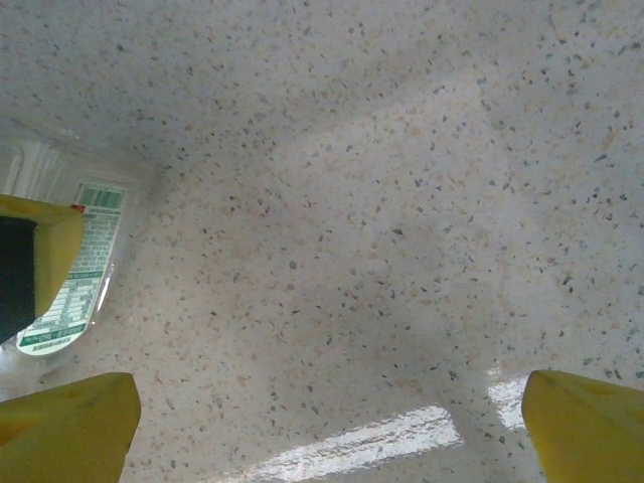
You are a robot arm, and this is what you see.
**How far away from the viewer does the spot at pixel (354,30) sit? Answer in cm.**
17.8 centimeters

**How far are the labelled bottle at (95,247) and the spot at pixel (525,406) from each other? Answer in cm.**
16.7 centimeters

**From where the camera sits, does the labelled bottle at (95,247) lie nearer than the spot at pixel (44,230)?**
no

**the depth at the spot at pixel (585,116)? Answer in cm.**
16.0 centimeters

**The spot at pixel (86,448): less than 10 centimeters from camera?**
yes

**Report the depth value at the spot at pixel (430,143). Answer in cm.**
17.2 centimeters

